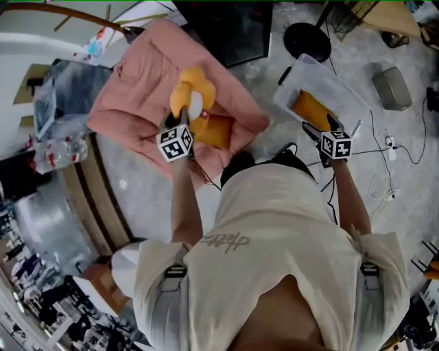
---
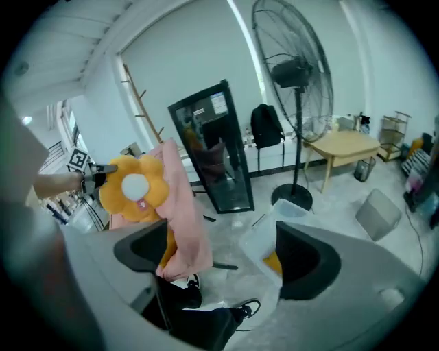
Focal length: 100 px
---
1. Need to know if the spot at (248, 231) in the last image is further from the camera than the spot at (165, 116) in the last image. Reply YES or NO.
NO
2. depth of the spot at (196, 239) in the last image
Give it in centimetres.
32.6 cm
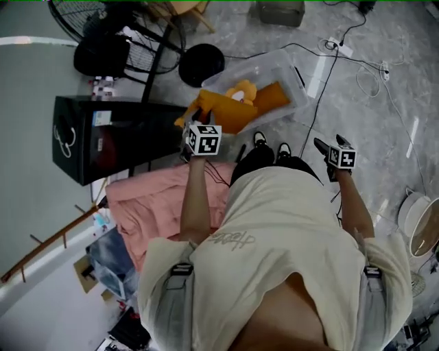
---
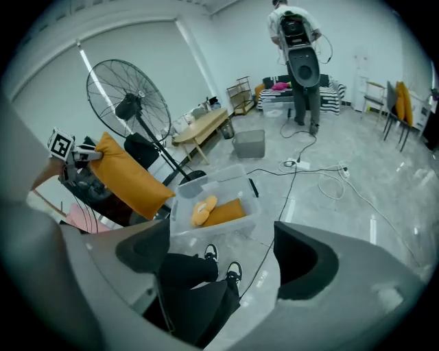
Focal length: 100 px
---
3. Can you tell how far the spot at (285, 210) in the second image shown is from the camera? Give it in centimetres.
65.0 cm
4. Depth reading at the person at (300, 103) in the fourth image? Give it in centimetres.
105.2 cm
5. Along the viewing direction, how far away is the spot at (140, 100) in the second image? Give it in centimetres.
66.1 cm
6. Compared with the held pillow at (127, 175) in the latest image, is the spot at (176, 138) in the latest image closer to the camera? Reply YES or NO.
NO
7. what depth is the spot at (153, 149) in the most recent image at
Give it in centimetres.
125.9 cm
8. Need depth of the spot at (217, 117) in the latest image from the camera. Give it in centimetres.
133.1 cm
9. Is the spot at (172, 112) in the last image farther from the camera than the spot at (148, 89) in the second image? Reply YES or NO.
YES
